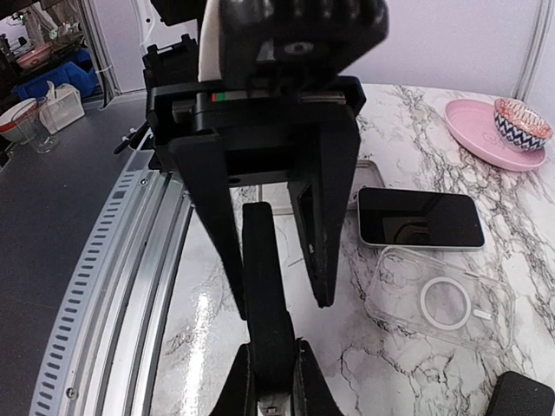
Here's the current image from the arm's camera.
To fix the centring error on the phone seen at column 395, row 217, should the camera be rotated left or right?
Right.
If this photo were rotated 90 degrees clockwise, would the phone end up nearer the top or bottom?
Bottom.
